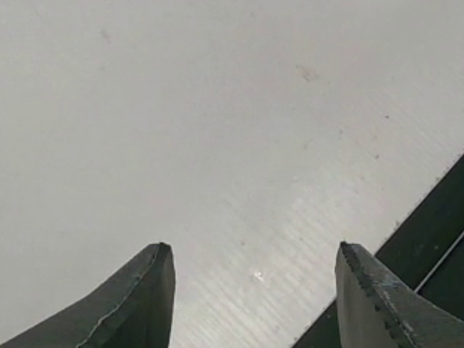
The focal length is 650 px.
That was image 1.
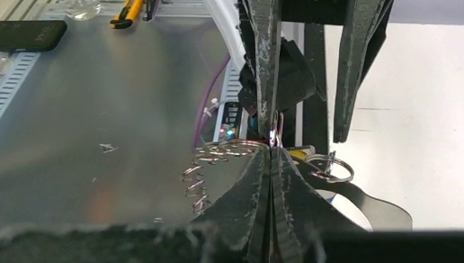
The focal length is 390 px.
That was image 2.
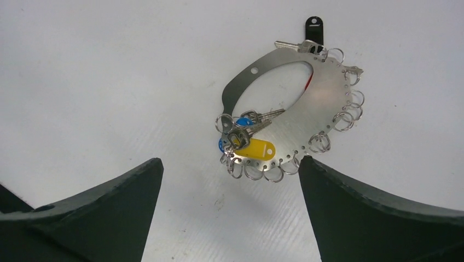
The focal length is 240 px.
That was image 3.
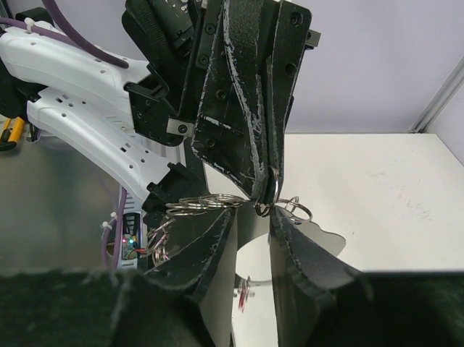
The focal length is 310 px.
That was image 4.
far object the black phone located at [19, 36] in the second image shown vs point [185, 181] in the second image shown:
The black phone located at [19, 36] in the second image shown.
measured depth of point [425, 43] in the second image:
0.64m.
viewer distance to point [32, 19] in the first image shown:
0.44m.
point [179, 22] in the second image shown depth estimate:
0.74m.
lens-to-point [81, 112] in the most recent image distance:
0.42m.
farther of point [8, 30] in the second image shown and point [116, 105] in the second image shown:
Point [8, 30] in the second image shown.
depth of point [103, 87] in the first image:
0.43m.
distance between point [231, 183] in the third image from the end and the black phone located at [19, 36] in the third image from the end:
0.50m.
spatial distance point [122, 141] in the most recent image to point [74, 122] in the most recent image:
0.06m.
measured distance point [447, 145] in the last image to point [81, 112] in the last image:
0.93m.
